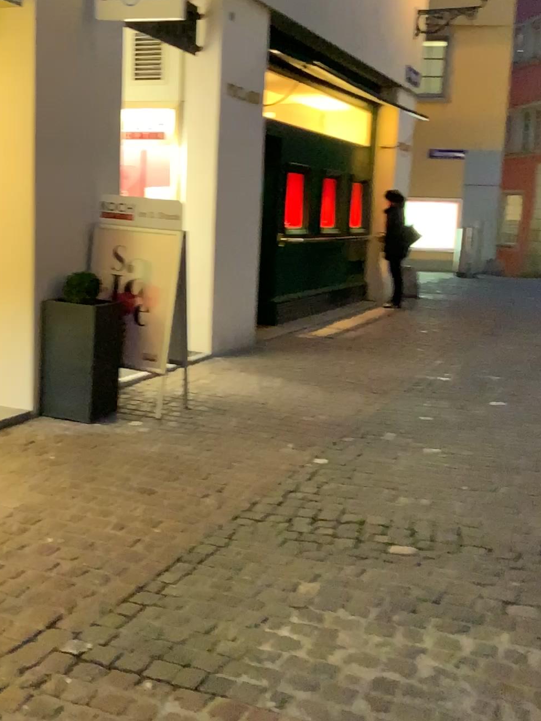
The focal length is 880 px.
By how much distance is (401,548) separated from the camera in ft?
11.3

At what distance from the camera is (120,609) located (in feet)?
9.53

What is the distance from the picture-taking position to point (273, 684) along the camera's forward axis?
8.11ft

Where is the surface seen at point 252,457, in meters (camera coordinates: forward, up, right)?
(4.61, -0.51, -0.09)

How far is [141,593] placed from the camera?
9.94ft

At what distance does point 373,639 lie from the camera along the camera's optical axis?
8.95ft

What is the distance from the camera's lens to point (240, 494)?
13.3ft

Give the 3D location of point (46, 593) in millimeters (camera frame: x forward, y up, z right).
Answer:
(2990, -793, -763)

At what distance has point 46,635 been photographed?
107 inches

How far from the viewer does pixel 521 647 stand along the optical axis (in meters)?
2.69

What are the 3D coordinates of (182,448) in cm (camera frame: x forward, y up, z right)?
(468, -47, -47)

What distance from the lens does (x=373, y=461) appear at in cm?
460
